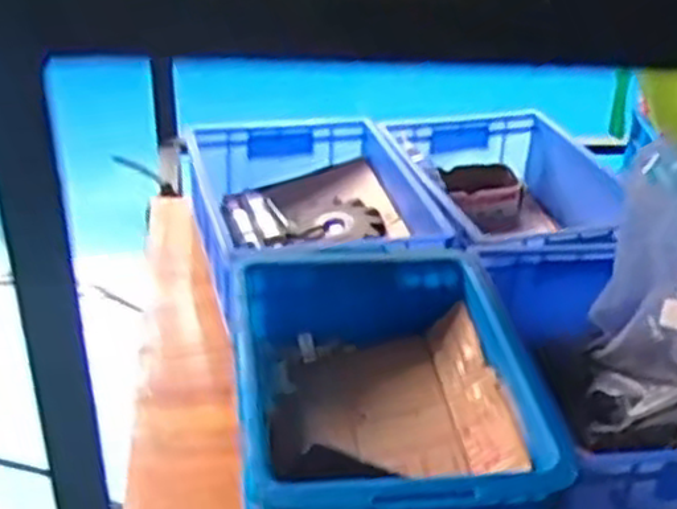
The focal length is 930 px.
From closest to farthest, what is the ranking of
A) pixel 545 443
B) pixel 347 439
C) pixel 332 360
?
pixel 545 443 → pixel 347 439 → pixel 332 360

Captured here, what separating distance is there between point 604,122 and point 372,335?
829 millimetres

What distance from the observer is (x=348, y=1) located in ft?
1.621

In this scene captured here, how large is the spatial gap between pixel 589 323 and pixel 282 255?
411 mm

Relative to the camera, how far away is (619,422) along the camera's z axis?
1045 mm

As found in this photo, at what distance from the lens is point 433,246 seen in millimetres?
1170

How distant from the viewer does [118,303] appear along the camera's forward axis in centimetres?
156.6

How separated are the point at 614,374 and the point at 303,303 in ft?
1.277

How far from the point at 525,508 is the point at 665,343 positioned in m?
0.326

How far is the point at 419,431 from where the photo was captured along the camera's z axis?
1006mm

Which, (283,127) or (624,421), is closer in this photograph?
(624,421)

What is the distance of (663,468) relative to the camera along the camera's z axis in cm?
86.4

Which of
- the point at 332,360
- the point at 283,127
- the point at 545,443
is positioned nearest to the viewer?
the point at 545,443

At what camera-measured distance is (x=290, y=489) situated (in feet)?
2.548

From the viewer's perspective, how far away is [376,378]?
43.69 inches

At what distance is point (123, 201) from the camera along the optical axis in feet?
5.414

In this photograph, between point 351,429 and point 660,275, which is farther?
point 660,275

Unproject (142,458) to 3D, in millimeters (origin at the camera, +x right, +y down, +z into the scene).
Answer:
(-214, 222, 1007)

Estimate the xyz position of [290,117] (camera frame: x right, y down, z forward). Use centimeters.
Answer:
(-8.0, -22.7, 155.5)

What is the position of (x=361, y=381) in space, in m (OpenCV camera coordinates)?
(0.028, 0.153, 1.107)

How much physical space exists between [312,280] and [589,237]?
386 millimetres

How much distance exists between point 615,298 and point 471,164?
51.8 cm
